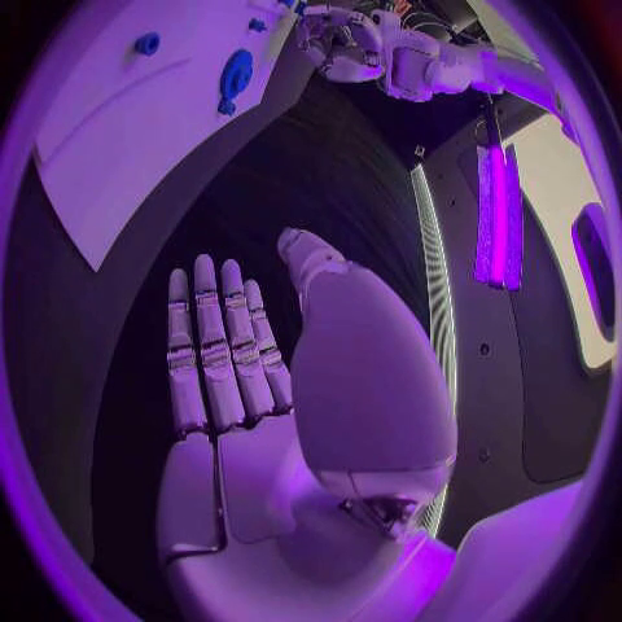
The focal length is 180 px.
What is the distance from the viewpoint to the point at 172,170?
0.529 feet

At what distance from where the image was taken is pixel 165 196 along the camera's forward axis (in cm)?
17.6
